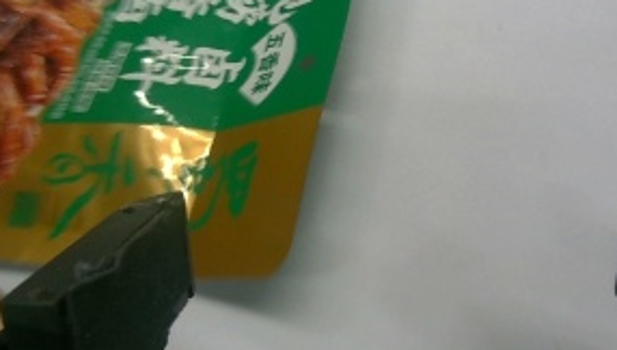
Prompt: Distance of the packet at column 156, row 96 from the lens?
Response: approximately 20.2 cm

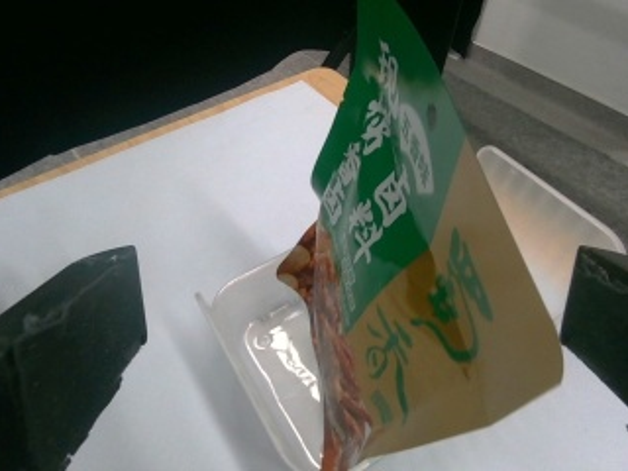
Prompt: Distance of the spot at pixel column 487, row 352 from the lens?
Response: approximately 11.2 cm

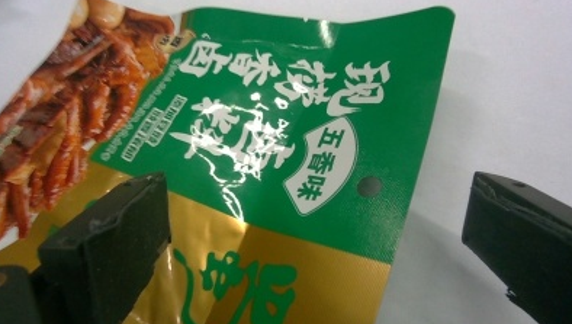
Prompt: Distance of the packet at column 272, row 157 from the lens?
Response: approximately 12.5 cm

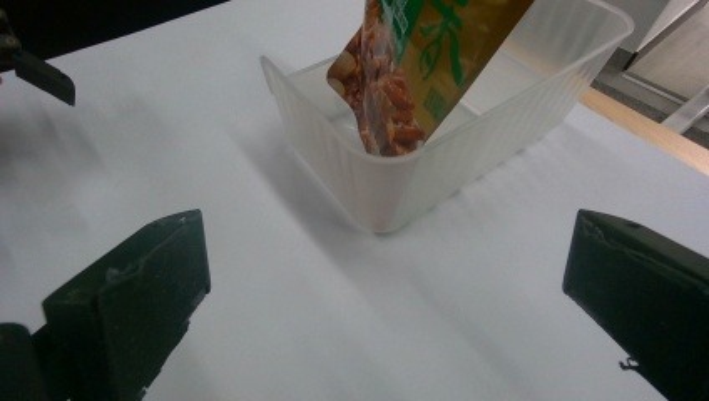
Prompt: Distance of the pouch at column 410, row 67 from the lens?
Response: approximately 19.0 cm

